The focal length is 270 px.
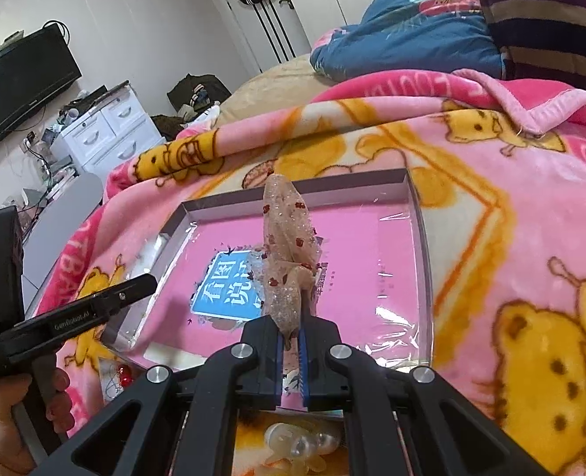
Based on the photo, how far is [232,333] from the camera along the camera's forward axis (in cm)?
23.0

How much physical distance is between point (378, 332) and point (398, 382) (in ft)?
0.398

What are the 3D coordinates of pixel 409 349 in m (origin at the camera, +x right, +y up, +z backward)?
(0.083, -0.080, -0.167)

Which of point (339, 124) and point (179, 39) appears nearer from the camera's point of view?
point (339, 124)

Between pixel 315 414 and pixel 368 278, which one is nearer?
pixel 315 414

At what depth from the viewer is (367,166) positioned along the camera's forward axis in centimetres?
33.8

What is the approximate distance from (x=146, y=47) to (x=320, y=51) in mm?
1819

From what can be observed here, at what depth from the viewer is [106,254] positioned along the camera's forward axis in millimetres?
421

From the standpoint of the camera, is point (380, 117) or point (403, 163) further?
point (380, 117)

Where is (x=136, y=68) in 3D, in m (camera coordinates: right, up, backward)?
(-1.200, 1.294, -1.502)

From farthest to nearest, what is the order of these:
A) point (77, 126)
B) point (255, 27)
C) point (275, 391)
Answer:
point (255, 27)
point (77, 126)
point (275, 391)

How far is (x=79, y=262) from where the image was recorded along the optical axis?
1.295 feet

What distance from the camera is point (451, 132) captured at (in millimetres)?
312

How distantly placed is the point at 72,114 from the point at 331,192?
1.522 m

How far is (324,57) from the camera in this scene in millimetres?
640

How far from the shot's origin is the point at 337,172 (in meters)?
0.352

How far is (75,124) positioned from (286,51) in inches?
99.94

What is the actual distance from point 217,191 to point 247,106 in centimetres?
52.9

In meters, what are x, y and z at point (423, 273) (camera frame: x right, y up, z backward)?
(0.095, -0.026, -0.179)

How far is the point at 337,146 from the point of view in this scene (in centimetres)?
39.2

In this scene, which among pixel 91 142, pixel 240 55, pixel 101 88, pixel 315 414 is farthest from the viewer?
pixel 240 55

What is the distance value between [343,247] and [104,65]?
6.760 ft

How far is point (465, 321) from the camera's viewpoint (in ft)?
0.552
